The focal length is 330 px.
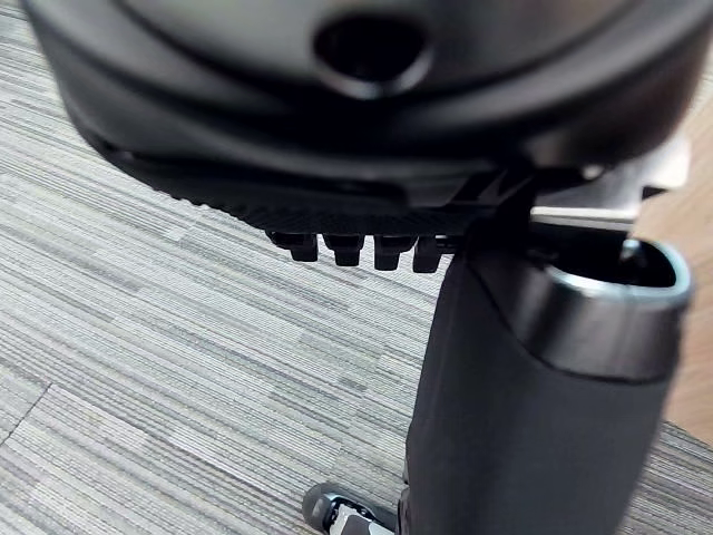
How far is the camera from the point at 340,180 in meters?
0.051

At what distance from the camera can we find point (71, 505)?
0.462m

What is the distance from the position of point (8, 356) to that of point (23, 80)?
2.644 feet

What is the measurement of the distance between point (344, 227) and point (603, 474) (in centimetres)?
6.5

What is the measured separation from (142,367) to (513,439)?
650 mm

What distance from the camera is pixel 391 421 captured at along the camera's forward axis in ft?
1.752

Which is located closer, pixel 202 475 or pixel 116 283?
pixel 202 475

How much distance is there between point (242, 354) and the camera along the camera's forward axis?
0.570 metres

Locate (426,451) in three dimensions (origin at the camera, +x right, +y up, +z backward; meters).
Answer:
(0.012, -0.035, -0.070)

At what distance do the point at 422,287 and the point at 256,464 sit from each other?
40.9 centimetres

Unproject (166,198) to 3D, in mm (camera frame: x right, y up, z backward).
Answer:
(-439, 184, -716)

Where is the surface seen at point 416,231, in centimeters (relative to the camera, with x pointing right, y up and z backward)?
(1.0, 1.1, -7.0)

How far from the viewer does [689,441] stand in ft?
1.763

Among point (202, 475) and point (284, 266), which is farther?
point (284, 266)

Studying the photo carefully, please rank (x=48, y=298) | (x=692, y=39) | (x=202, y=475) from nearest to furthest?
(x=692, y=39), (x=202, y=475), (x=48, y=298)

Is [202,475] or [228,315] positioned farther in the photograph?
[228,315]

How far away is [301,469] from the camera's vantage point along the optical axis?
1.634ft

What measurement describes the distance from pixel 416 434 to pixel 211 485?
0.536 meters

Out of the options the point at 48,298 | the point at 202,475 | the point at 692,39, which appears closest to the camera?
the point at 692,39

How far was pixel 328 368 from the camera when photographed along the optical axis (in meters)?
0.566

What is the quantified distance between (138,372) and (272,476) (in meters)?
0.280

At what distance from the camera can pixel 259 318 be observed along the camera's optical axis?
60.2cm

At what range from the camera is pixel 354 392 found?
1.806 ft
